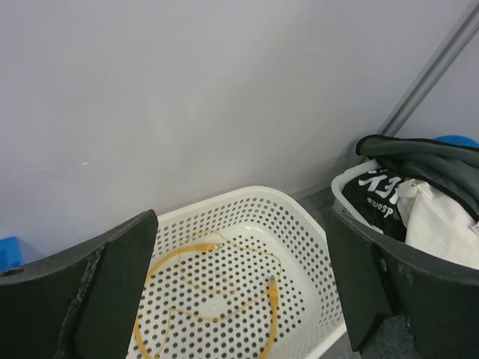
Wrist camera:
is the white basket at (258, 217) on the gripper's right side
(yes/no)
yes
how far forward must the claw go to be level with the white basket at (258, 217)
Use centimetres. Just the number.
19.0
